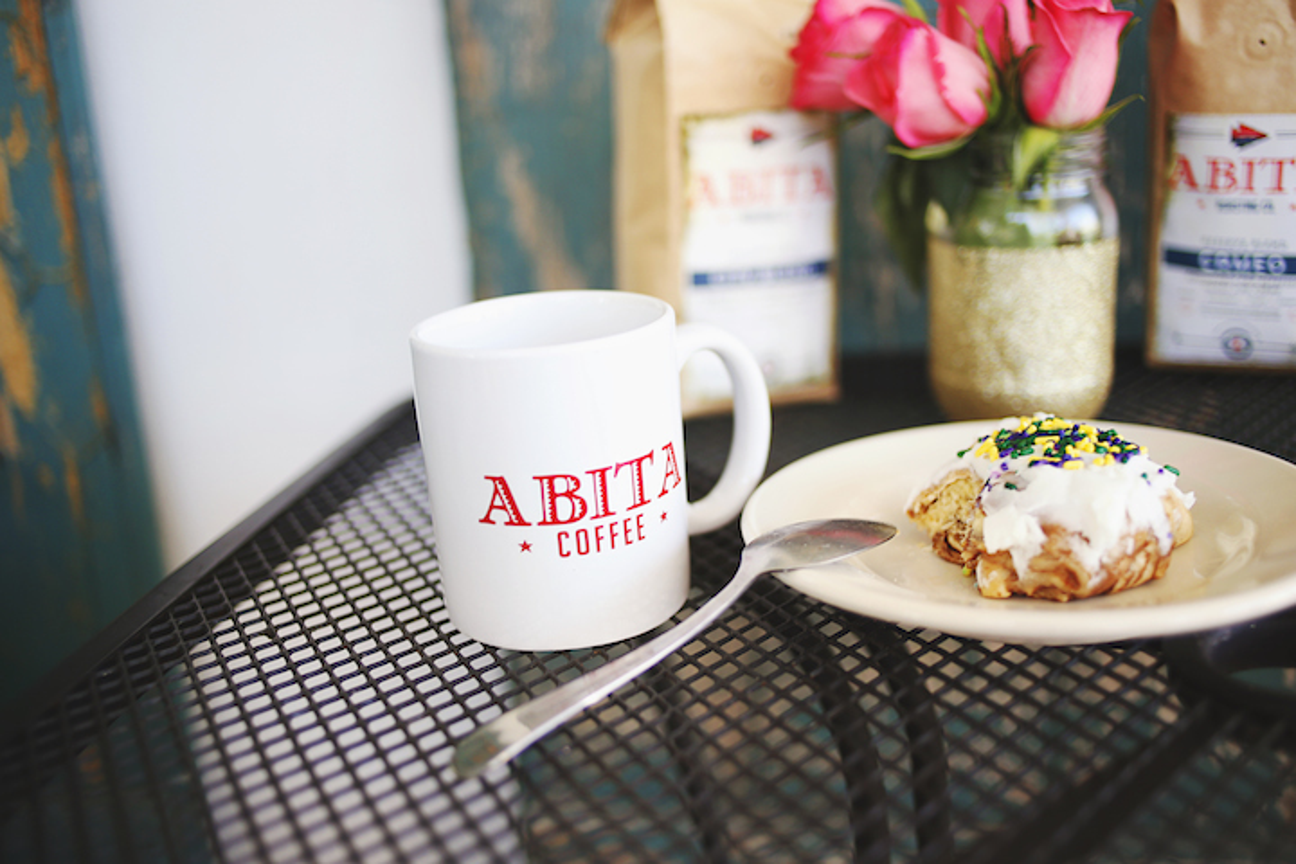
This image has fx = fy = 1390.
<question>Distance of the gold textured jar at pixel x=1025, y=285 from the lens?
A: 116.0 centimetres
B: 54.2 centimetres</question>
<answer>B</answer>
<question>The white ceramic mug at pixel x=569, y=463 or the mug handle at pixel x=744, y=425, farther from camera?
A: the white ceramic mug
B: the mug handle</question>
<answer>B</answer>
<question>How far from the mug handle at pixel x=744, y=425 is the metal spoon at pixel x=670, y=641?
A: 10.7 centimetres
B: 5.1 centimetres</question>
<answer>A</answer>
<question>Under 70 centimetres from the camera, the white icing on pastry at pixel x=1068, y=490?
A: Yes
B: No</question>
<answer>A</answer>
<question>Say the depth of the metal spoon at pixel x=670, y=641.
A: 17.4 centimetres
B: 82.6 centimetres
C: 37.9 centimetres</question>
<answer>C</answer>
